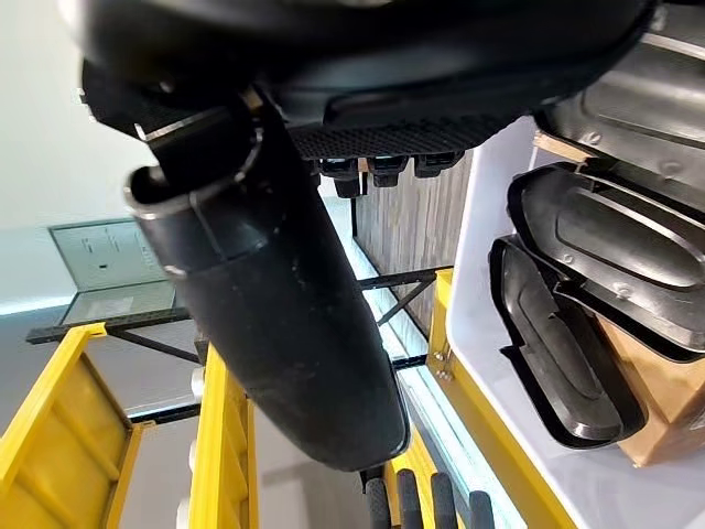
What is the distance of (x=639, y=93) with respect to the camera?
10.07 inches

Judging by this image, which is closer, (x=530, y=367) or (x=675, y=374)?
(x=675, y=374)

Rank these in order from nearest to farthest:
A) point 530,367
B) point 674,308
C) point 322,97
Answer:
point 322,97 → point 674,308 → point 530,367

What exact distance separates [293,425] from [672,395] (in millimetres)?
424

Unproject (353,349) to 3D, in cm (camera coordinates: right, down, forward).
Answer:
(0.0, 1.5, 6.4)

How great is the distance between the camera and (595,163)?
32.8 centimetres

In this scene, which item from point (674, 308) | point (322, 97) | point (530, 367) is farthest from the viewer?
point (530, 367)

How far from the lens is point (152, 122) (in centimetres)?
5.3

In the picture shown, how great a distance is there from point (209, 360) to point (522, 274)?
30.60 inches

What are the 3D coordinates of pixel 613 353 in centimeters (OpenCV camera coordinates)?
(29.6, 9.1, 37.4)

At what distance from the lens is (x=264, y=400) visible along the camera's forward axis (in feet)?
0.228

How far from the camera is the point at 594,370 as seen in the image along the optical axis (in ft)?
1.189

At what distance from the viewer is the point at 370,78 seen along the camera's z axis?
0.051 meters

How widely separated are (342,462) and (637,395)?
423 millimetres

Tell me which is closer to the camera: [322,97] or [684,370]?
[322,97]

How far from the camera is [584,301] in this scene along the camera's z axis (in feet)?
1.213

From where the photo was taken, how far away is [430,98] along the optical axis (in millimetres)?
56

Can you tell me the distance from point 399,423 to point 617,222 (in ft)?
1.183

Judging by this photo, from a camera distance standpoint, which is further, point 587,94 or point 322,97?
point 587,94

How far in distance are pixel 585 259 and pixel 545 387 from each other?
0.171 meters

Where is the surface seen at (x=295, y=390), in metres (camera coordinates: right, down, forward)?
(-0.011, 0.023, 0.066)

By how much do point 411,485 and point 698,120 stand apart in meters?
0.322

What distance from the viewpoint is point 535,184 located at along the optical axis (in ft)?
1.372
